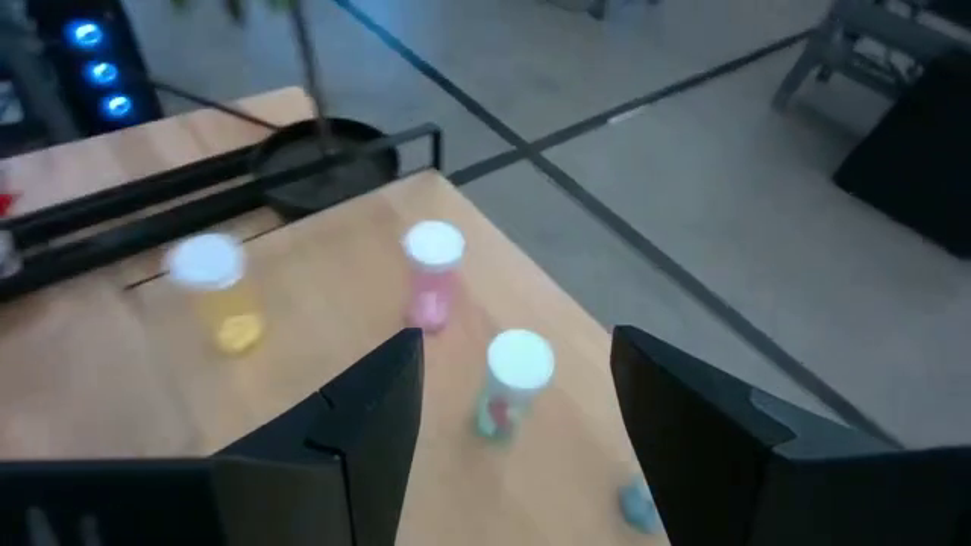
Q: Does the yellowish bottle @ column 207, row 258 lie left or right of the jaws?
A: left
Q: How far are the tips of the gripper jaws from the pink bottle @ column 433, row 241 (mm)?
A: about 122 millimetres
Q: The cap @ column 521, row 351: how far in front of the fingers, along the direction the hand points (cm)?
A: about 7.1 centimetres
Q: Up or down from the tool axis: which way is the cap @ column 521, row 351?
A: down
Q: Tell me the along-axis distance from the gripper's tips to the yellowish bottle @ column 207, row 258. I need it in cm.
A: about 9.3 centimetres
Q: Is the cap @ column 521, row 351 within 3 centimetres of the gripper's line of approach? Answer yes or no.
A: no
